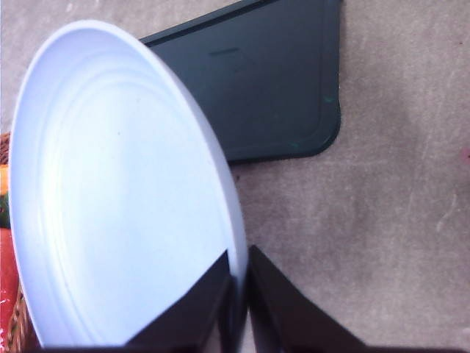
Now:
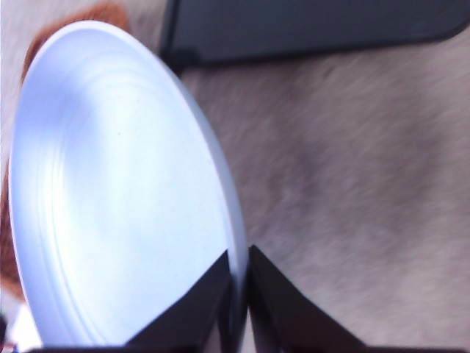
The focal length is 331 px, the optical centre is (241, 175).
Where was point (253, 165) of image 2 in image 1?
hidden
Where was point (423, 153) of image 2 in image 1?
[309, 245]
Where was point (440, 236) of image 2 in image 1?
hidden
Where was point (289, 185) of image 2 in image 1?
hidden
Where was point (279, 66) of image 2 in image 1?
hidden
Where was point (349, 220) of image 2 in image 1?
hidden
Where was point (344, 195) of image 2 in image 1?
hidden
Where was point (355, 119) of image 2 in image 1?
[258, 218]
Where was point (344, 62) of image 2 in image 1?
[246, 172]
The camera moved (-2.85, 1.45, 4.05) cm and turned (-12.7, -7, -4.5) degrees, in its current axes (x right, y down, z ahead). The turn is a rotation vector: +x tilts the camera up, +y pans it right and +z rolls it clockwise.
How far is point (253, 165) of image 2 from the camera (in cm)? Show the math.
Match in image 1: hidden, so can't triangulate
Depth by eye ≈ 25.1 cm
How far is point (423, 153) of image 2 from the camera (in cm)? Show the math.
Match in image 1: (309, 245)
Lens distortion: small
Without the rotation = (309, 245) rotated by (12.7, 7, 4.5) degrees = (347, 178)
Parallax in x = 347 - 423 = -76 px
Pixels from centre = 347 - 241 = 106 px
Depth = (focal length * move right - pixels from centre * move ahead) / parallax = (331 * (-2.85) - 106 * 4.05) / (-76) = (-943.35 - 429.3) / (-76) = -1372.65 / (-76) = 18.1 cm
